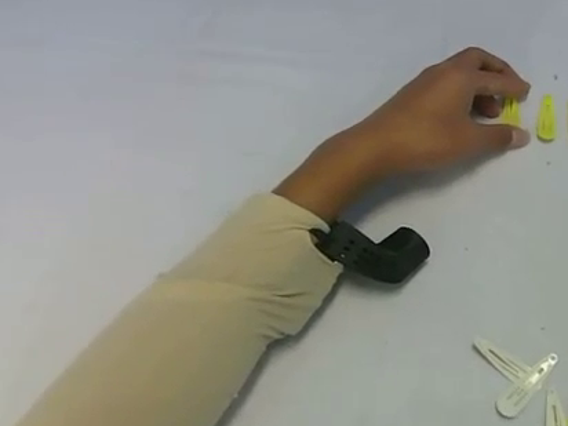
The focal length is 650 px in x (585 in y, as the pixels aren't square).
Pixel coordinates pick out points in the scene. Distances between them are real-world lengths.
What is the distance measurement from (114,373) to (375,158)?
16.7 cm

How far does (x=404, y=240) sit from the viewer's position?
0.396 metres

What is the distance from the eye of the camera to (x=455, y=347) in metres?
0.380

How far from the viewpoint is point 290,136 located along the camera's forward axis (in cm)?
46.9

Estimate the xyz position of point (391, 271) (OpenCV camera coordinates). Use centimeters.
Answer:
(6.2, 3.9, 39.0)

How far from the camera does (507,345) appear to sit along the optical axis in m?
0.374

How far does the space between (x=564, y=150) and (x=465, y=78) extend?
0.098 metres

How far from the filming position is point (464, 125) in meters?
0.398

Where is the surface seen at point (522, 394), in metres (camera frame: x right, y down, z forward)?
(0.130, 0.113, 0.359)

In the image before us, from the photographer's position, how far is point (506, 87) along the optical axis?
431 mm

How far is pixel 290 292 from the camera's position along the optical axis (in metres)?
0.371

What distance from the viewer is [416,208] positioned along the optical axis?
1.395ft

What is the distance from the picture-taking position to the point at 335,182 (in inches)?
14.97

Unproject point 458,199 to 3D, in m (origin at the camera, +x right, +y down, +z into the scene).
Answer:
(0.113, -0.008, 0.426)

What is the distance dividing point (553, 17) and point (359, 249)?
0.295 m
